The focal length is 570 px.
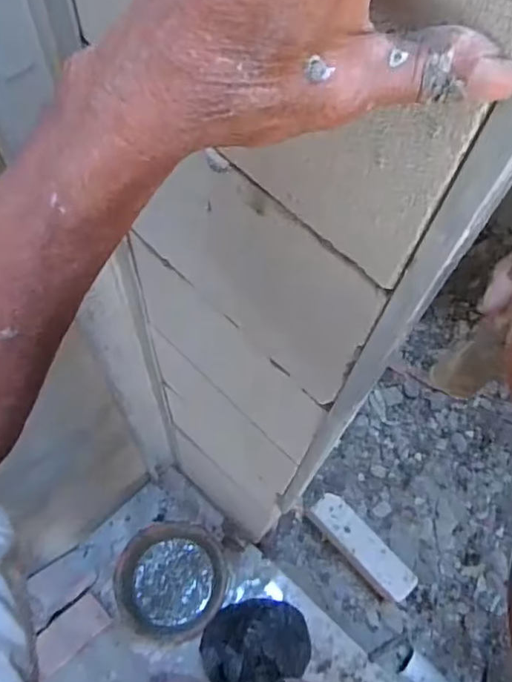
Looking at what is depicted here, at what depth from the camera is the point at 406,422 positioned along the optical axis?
66.00 inches

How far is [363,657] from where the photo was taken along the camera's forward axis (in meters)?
1.300

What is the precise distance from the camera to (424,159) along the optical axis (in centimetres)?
24.5

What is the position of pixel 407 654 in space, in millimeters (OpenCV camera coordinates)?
(372, 773, 1375)

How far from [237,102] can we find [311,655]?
1.385m

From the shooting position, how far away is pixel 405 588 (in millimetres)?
1309

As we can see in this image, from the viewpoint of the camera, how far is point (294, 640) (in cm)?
124.2

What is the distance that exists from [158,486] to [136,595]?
28.3 cm

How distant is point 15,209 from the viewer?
0.206m

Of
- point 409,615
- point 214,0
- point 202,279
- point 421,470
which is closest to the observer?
point 214,0

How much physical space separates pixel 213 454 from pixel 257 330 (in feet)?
2.126

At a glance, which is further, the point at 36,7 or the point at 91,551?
the point at 91,551

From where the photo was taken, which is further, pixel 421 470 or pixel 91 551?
pixel 421 470

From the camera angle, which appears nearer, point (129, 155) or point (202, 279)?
point (129, 155)

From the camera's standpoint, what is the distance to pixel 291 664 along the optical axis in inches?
48.01

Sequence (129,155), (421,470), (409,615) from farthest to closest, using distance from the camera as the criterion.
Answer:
(421,470) > (409,615) > (129,155)

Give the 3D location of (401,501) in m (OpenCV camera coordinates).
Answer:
(0.411, 0.453, 1.588)

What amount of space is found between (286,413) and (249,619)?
2.191ft

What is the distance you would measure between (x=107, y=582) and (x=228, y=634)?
317mm

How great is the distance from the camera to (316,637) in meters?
1.314

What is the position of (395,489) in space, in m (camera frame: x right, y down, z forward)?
(0.396, 0.421, 1.594)

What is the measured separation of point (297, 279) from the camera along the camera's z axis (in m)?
0.405

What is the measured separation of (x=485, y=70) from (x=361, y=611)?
1491 millimetres
